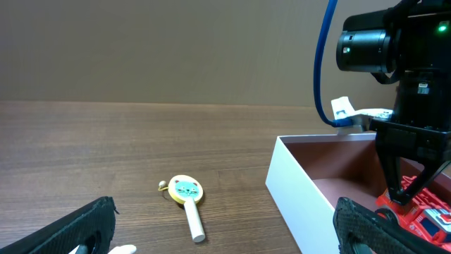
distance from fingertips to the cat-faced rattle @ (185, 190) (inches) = 9.0
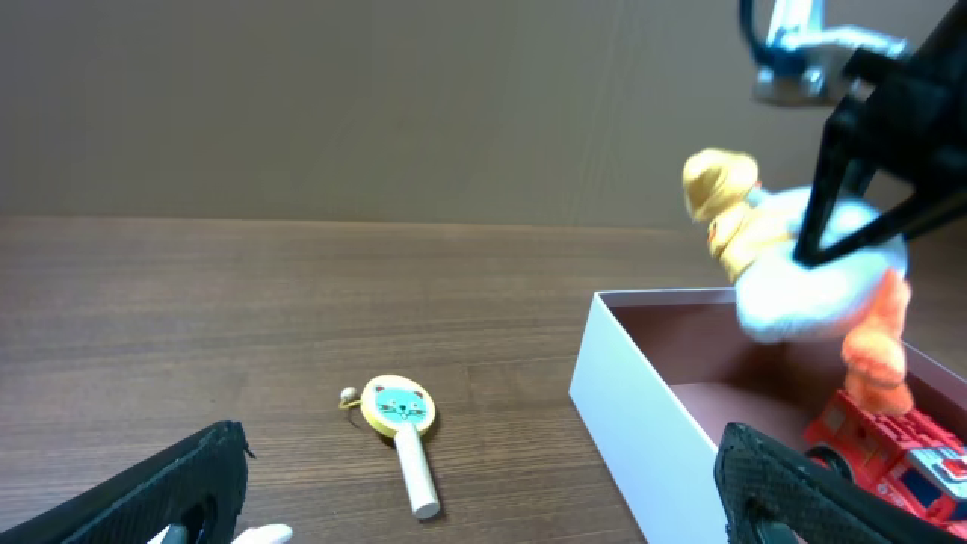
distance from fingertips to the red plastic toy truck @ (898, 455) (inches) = 11.4
